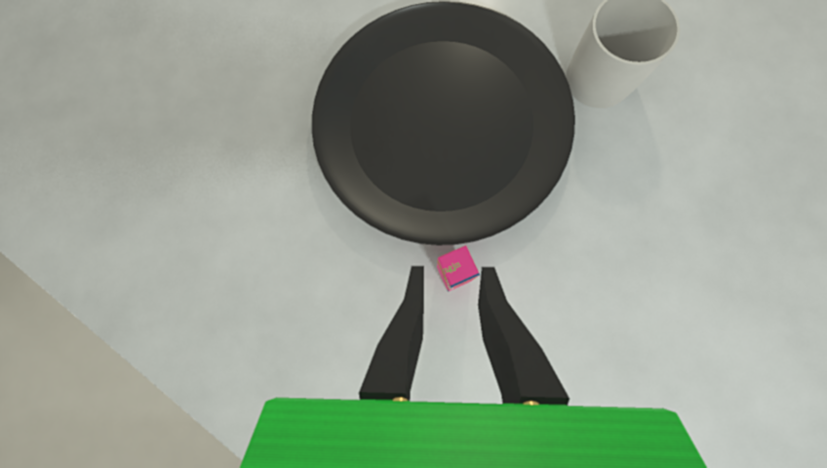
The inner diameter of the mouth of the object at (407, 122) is 222 mm.
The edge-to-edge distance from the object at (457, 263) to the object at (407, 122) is 8 mm.
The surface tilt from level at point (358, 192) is 20°.
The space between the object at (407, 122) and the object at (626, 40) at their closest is 6 mm.
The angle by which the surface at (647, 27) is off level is 89°.
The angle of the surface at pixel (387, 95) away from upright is 90°.
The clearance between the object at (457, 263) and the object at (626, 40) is 174 mm.
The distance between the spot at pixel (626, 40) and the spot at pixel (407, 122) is 200 mm.
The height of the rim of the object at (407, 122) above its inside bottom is 13 mm.
